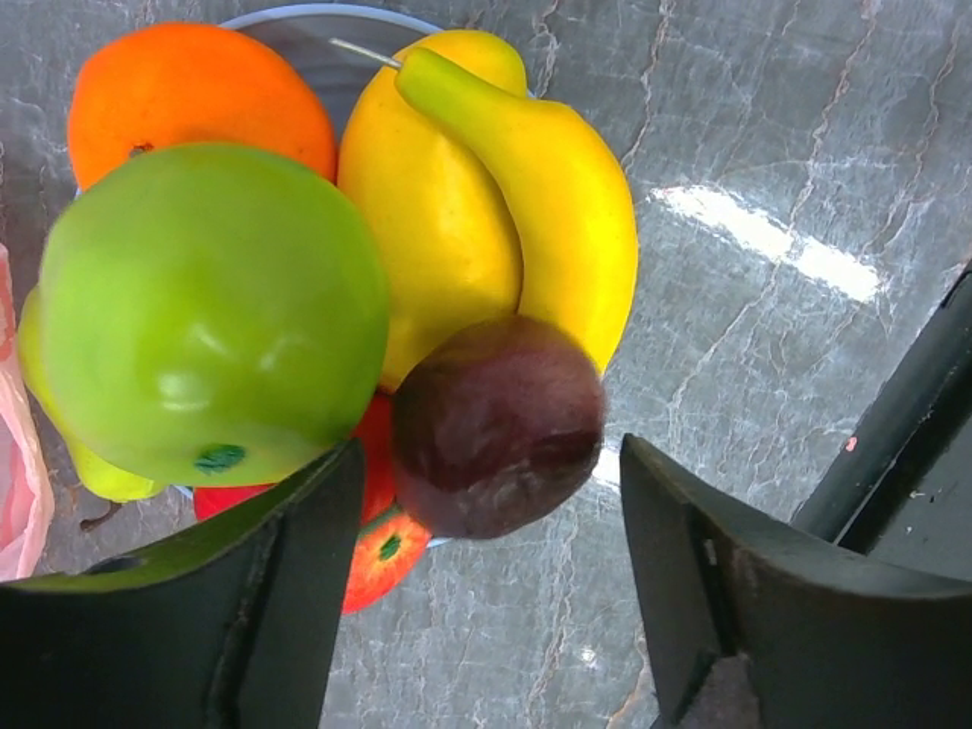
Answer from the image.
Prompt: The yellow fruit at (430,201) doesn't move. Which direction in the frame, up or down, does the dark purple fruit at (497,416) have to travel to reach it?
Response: Up

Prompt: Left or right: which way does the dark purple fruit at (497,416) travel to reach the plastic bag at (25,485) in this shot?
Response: Left

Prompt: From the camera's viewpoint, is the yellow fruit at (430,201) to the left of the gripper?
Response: Yes

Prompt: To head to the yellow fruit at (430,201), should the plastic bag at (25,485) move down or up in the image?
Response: Up

